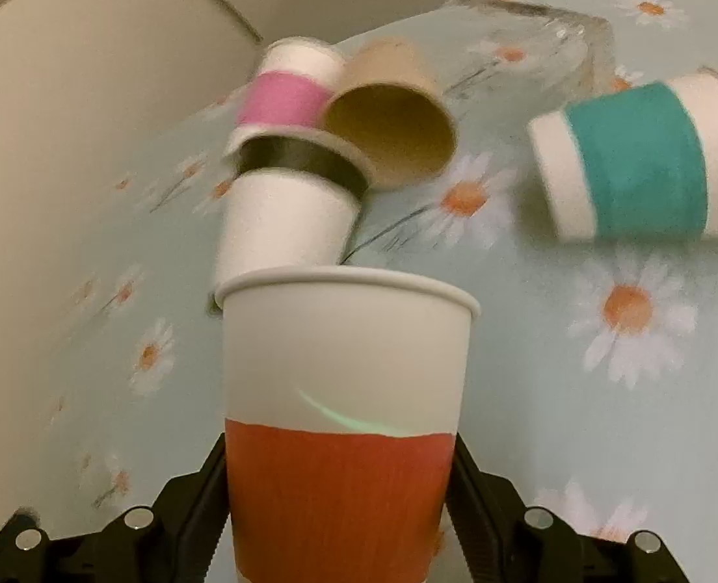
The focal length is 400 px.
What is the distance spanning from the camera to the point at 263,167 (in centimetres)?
18.0

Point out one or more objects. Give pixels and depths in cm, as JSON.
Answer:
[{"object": "red-banded white paper cup", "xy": [341, 452], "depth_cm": 7.4}, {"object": "daisy tablecloth", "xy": [634, 367], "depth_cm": 13.1}, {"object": "teal-banded cup", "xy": [647, 166], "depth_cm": 10.8}]

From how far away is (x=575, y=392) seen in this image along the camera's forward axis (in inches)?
5.46

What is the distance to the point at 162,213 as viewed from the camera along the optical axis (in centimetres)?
35.6

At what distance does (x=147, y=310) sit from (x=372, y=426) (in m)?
0.288

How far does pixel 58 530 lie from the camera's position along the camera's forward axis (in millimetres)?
262

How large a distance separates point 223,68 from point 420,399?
140.6 centimetres

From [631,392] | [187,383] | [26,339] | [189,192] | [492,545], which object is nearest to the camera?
[492,545]

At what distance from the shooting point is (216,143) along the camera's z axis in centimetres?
36.0

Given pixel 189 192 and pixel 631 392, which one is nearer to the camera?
pixel 631 392

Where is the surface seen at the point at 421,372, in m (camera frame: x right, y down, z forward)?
(0.013, 0.016, 0.081)

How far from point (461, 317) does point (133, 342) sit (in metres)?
0.295

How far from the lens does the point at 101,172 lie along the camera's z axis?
28.86 inches

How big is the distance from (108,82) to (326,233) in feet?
3.149

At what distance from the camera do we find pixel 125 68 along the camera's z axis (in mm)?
791

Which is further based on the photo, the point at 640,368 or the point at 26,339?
the point at 26,339

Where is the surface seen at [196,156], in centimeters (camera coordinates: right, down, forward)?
(-16.4, -14.4, 37.3)

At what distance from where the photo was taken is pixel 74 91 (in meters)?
0.659
